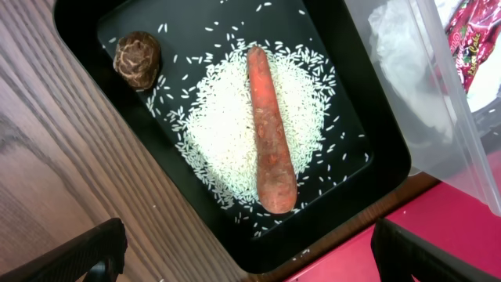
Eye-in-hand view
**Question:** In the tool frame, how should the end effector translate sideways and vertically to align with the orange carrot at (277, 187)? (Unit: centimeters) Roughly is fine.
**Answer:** 2 to the right / 6 down

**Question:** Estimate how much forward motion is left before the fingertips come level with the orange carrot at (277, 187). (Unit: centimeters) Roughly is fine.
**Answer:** 11

